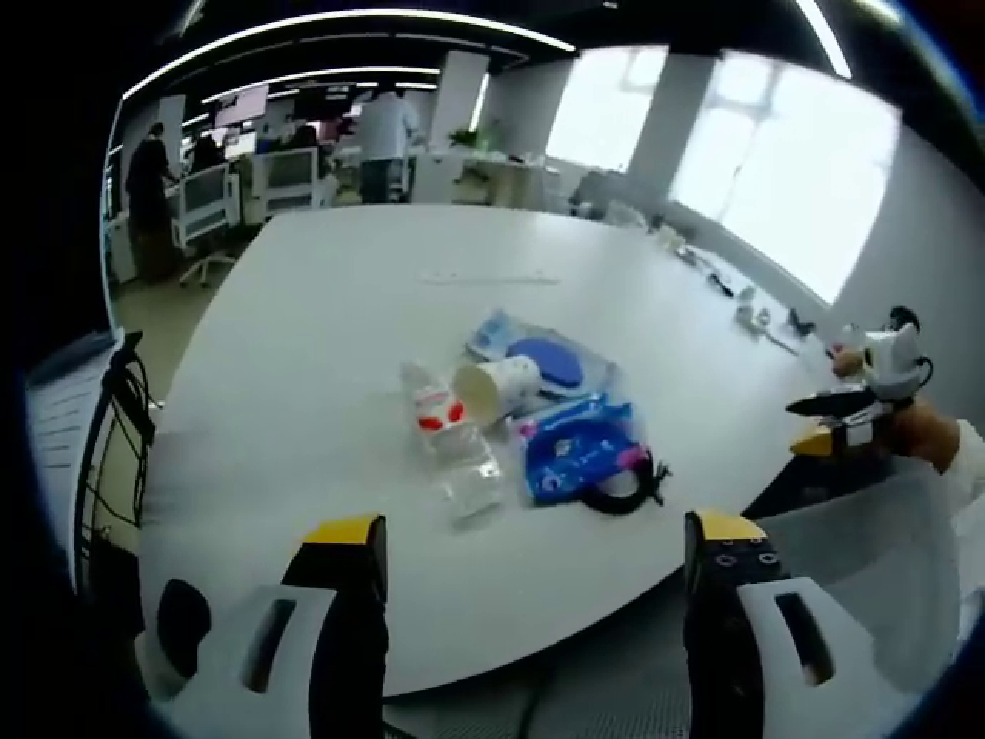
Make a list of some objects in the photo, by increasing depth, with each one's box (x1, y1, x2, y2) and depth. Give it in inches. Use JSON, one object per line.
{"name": "clear plastic bag", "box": [400, 362, 506, 522], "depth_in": 10.9}
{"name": "white paper cup", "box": [452, 356, 540, 426], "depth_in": 12.4}
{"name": "blue plastic package", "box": [516, 394, 646, 503], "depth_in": 13.1}
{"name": "blue oval object", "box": [506, 337, 583, 388], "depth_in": 17.9}
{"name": "office chair", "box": [254, 148, 326, 220], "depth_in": 59.1}
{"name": "green potted plant", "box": [449, 128, 479, 148], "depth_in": 106.8}

